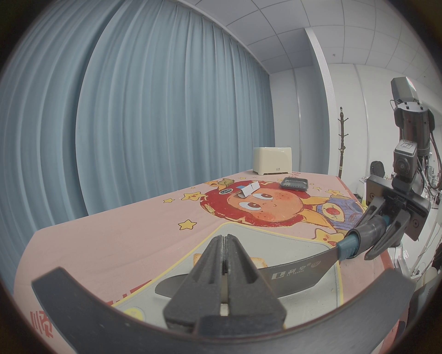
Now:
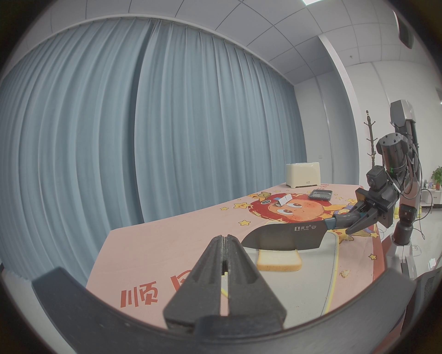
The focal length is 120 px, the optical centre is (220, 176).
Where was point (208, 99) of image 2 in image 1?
[171, 73]
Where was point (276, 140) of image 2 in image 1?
[245, 126]
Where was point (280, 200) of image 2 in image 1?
[244, 189]
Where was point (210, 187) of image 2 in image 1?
[166, 174]
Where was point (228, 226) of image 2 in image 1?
[161, 231]
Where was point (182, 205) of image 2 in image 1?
[134, 195]
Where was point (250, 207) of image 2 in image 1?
[203, 198]
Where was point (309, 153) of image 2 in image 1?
[277, 143]
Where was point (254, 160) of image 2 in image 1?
[220, 145]
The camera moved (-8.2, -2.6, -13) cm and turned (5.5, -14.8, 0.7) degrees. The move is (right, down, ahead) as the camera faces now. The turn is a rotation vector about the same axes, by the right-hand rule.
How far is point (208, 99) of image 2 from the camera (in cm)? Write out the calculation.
Match in image 1: (171, 73)
Lens distortion: too large to triangulate
Depth ≈ 106.8 cm
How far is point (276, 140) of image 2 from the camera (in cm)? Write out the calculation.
Match in image 1: (245, 126)
Lens distortion: small
Without the rotation = (245, 126) rotated by (-5.5, 14.8, -0.7) degrees = (278, 135)
Parallax in y = 135 − 140 = -5 px, too small to triangulate
Depth ≈ 172.8 cm
